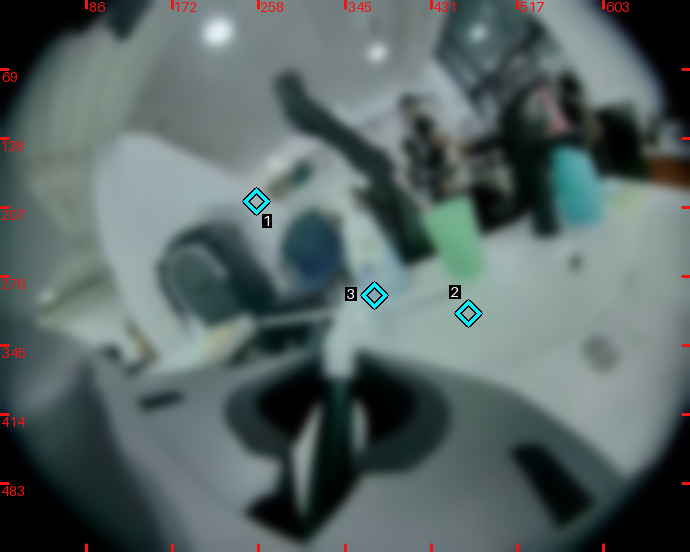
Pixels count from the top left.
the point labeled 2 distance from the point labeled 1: 388.7cm
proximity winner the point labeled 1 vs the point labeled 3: The point labeled 3
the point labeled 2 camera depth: 13.3cm
